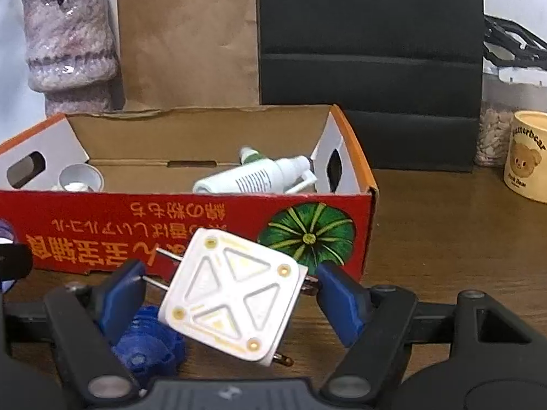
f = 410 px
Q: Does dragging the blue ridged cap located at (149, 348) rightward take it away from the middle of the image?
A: No.
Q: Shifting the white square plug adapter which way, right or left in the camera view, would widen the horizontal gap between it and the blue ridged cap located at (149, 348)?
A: Right.
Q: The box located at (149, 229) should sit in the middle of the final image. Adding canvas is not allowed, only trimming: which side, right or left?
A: Right.
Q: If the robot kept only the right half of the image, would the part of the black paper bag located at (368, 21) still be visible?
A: Yes.
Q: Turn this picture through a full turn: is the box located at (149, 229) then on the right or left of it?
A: Left.
